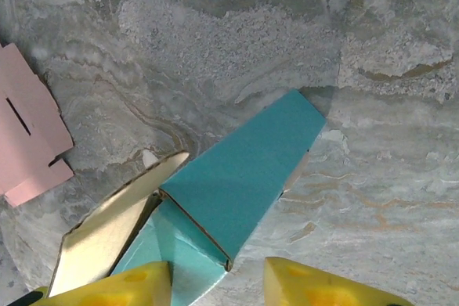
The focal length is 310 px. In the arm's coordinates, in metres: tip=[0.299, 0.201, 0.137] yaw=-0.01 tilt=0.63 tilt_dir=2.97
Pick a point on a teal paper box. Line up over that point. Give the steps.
Teal paper box: pixel (237, 181)
Spot straight below the gripper: (218, 274)
Error right in the picture ≈ -0.006 m (measured parallel to the ground, though from here the point appears right of the landing spot)
Error up in the picture ≈ 0.021 m
Picture right, in the arm's axes = (cos(yaw), sin(yaw)) = (cos(-0.01), sin(-0.01)) = (1.000, -0.010)
Picture up, in the arm's axes = (-sin(yaw), cos(yaw)) = (0.010, 1.000)
Move = error right * picture right + error up * picture up = -0.006 * (1.000, -0.010) + 0.021 * (0.010, 1.000) = (-0.006, 0.021) m
Target = tip + move = (0.299, 0.201) + (-0.006, 0.021) = (0.293, 0.222) m
Distance to move = sqrt((-0.006)^2 + 0.021^2) = 0.022 m
Lined up to begin with (within 0.02 m)? 0.022 >= 0.02, so no
